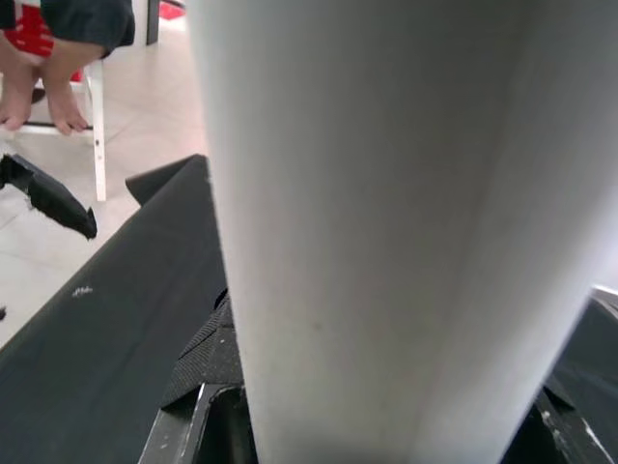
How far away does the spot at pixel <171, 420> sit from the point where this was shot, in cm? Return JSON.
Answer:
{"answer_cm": 6.0}
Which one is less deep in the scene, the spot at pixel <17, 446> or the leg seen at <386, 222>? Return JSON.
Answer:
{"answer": "leg seen at <386, 222>"}
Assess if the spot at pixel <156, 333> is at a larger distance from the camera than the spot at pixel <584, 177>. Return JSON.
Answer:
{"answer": true}
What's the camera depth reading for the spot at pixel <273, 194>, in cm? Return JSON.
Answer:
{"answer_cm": 4.8}
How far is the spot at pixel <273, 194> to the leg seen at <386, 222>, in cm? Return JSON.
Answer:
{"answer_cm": 1.4}
